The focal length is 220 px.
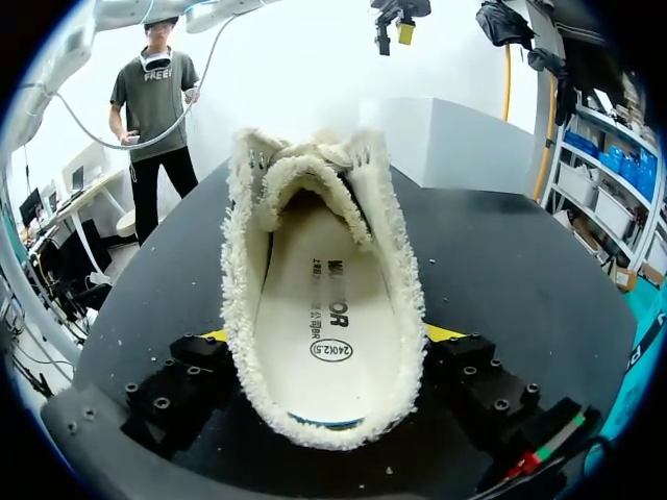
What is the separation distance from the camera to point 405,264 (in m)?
0.08

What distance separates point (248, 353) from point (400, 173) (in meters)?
0.37

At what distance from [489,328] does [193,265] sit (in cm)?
24.2

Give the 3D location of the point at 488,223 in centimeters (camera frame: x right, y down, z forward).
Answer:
(19.5, -3.2, 22.9)

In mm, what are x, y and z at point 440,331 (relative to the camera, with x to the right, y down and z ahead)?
(48, 38, 86)

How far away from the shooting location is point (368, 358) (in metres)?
0.08

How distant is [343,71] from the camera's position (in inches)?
40.20

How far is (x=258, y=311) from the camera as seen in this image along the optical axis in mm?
97

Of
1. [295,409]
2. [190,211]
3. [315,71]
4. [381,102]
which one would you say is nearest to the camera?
[295,409]

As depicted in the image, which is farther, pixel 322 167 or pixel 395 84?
pixel 395 84

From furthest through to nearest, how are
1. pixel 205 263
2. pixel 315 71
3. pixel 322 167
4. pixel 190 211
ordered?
1. pixel 315 71
2. pixel 190 211
3. pixel 205 263
4. pixel 322 167

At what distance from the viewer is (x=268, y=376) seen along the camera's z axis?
0.222 feet

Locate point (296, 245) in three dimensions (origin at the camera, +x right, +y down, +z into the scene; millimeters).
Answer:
(-25, -2, 139)

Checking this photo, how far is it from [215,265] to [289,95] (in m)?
1.34

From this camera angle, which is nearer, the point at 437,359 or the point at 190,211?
the point at 437,359

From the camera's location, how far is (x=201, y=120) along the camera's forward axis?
106.5 centimetres

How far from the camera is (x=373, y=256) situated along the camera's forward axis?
13.0 centimetres

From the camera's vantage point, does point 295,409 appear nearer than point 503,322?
Yes

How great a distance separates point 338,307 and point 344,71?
1.44m

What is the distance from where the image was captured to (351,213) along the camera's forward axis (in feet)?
0.36

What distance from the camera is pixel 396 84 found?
3.513 ft

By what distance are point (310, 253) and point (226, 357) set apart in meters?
0.08

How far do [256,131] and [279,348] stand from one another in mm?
104
